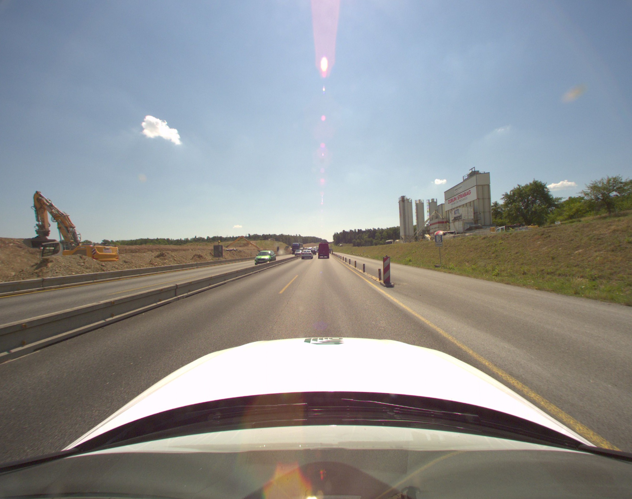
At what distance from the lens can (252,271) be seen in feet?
50.7

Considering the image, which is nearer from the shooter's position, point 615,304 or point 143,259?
point 615,304

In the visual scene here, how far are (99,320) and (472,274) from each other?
16226mm

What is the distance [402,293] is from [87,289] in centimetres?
1289

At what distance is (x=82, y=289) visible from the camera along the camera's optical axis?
33.7ft

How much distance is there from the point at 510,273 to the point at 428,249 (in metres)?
16.4

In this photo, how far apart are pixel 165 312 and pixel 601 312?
413 inches

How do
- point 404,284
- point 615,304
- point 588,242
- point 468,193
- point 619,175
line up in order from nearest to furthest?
point 615,304
point 404,284
point 588,242
point 619,175
point 468,193

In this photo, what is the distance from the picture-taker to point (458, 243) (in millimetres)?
24057

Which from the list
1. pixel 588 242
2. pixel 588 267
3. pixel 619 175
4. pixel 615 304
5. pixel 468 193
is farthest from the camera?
pixel 468 193

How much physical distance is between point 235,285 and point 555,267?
15.6 meters

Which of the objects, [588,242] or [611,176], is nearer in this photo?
[588,242]

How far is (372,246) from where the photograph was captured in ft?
238

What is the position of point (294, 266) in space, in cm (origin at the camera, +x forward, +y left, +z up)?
(2282, 250, -173)

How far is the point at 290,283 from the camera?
35.9 feet

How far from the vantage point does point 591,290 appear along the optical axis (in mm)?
8887

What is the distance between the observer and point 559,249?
13181mm

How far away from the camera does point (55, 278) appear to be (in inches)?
406

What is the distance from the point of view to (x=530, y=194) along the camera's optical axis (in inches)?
2074

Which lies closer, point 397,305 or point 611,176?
point 397,305

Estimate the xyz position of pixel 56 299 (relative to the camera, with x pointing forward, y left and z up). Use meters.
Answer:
(8.14, 9.08, -1.74)

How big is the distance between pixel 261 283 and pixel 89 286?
320 inches

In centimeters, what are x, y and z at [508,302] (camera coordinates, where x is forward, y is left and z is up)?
(656, -520, -150)
